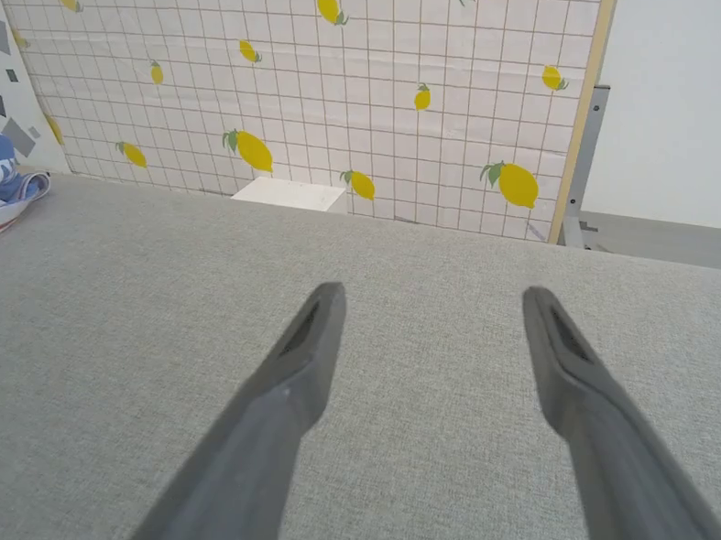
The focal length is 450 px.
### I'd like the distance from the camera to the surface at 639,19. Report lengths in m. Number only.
0.772

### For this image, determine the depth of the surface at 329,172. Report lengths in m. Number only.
0.990

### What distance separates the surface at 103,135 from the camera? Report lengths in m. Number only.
1.153

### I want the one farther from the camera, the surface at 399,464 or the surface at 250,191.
surface at 250,191

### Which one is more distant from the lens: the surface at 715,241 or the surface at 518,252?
surface at 715,241

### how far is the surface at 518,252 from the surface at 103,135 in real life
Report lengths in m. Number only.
1.112

